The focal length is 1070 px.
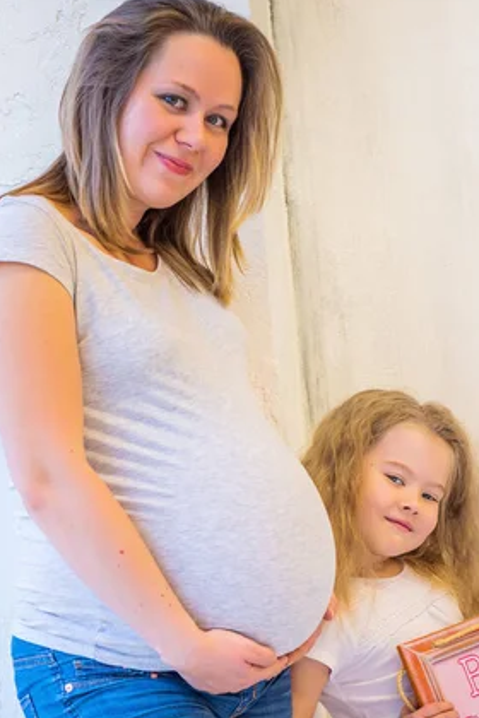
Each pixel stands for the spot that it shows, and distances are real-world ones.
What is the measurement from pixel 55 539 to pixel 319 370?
1126 mm

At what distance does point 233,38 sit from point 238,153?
16 cm

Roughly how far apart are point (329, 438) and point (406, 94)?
814mm

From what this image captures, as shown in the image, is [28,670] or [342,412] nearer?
[28,670]

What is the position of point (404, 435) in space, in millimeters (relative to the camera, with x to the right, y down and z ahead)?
(267, 123, 1727)

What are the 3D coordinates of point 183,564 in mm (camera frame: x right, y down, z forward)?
(-61, 227, 1183)

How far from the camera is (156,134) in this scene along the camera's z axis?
1.29 m

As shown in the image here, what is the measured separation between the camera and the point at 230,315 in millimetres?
1478

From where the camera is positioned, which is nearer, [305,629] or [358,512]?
[305,629]

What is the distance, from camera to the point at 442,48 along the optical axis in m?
2.17

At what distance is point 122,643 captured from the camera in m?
1.15

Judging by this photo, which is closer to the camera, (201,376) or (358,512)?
(201,376)

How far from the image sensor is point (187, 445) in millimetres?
1215

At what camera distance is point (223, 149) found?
1364 millimetres

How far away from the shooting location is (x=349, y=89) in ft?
7.18

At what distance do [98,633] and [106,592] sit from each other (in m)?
0.08

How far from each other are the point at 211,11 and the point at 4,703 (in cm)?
107

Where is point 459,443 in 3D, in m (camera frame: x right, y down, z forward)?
(0.37, 0.14, 1.80)

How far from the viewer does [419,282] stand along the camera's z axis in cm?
215

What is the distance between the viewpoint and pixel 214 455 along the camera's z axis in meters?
1.22

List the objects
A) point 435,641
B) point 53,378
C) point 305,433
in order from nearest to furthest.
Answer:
point 53,378, point 435,641, point 305,433

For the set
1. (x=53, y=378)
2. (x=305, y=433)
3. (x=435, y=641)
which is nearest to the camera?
(x=53, y=378)

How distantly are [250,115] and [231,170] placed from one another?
80 mm
